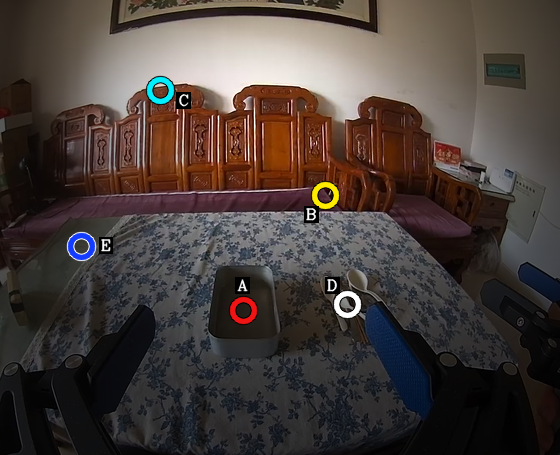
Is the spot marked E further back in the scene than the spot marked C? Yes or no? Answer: no
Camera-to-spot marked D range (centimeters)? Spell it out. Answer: fifty-two centimetres
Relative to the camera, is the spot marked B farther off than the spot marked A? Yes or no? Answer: yes
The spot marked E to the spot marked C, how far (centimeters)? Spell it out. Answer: one hundred fifteen centimetres
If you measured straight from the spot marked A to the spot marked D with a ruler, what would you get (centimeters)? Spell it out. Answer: twenty-two centimetres
